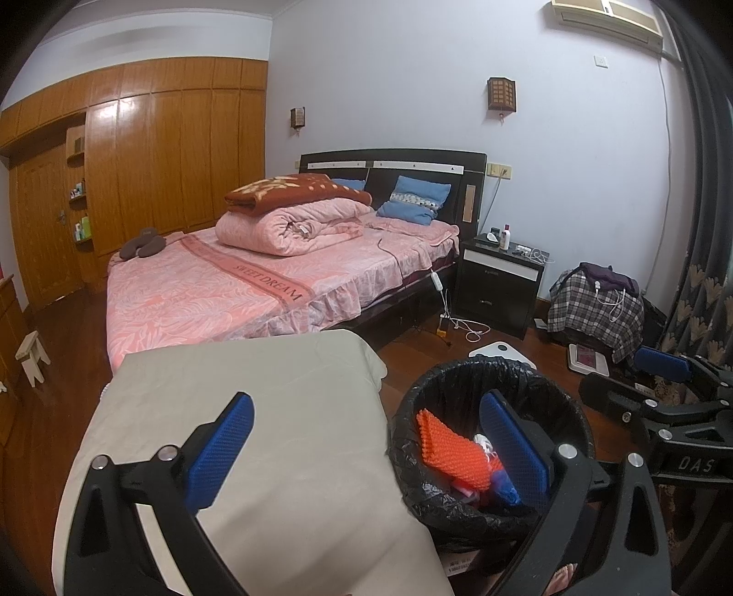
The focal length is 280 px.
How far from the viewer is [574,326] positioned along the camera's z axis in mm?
1284

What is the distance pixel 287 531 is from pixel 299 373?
290mm

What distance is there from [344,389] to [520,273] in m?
1.29

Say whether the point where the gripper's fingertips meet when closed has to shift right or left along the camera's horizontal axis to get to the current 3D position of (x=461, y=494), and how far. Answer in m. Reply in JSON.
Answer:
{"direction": "right", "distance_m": 0.146}

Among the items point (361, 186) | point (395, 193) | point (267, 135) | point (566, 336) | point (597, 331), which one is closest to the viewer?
point (597, 331)

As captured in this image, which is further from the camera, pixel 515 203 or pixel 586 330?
pixel 515 203

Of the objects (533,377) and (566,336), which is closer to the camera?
(533,377)

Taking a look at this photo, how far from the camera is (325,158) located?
2407 mm

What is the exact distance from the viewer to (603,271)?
115.9 centimetres

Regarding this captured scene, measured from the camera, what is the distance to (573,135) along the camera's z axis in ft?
3.63

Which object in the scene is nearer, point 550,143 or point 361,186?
point 550,143

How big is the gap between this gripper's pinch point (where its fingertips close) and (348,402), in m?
0.33

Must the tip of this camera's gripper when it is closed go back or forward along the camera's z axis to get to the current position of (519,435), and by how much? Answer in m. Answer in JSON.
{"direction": "back", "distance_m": 0.049}

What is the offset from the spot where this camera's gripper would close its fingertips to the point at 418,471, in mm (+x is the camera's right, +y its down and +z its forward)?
(63, 158, 166)

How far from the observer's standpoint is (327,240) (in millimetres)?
1365

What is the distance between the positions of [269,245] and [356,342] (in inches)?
30.60

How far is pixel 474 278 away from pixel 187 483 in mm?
1662

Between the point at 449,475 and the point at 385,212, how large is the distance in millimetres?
1774

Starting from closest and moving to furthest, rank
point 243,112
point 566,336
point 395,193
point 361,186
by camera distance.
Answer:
point 566,336 < point 395,193 < point 361,186 < point 243,112

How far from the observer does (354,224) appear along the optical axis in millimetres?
1542

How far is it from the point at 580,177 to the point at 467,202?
81.1cm

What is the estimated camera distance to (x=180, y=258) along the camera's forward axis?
4.213ft

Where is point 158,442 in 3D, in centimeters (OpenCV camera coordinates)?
(-33.0, 20.6, 31.9)

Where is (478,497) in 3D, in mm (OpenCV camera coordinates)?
(176, 293, 348)

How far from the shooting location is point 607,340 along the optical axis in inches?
45.97

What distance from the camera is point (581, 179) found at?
3.919 feet

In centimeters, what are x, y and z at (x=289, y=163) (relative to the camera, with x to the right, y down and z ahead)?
(-89.3, -171.7, 282.8)
